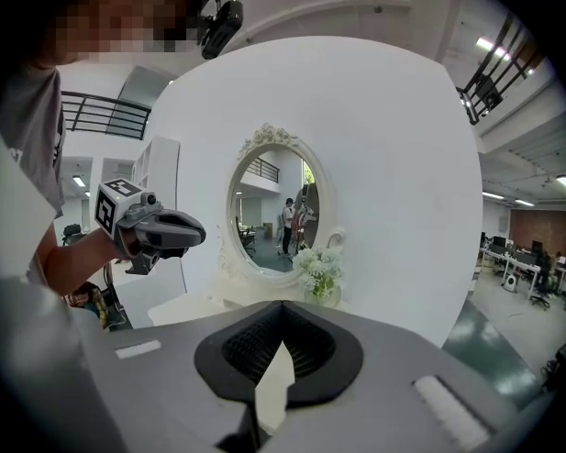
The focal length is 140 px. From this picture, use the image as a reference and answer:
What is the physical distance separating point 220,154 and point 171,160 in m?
0.761

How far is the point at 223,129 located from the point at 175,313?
105.6 cm

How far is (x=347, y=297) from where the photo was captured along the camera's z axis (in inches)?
18.82

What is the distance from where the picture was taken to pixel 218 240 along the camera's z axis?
0.780 m

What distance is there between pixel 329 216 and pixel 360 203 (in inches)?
4.50

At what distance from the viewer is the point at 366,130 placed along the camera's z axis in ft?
1.211

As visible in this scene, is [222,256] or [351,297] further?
[222,256]

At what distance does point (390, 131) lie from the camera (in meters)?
0.335

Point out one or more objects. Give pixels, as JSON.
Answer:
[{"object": "mirror", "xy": [275, 207]}]

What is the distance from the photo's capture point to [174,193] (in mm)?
1084

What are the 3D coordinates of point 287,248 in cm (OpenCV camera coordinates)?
(2.0, 9.7, 59.5)

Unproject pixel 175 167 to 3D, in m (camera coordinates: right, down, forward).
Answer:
(-1.009, -0.552, 1.052)

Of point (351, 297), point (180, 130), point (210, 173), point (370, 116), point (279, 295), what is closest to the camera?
point (370, 116)

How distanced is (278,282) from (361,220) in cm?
43.5

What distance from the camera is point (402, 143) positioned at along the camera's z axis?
326mm

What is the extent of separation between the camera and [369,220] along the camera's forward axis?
1.355ft

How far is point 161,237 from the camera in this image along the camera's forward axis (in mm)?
159

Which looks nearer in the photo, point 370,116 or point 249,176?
point 370,116
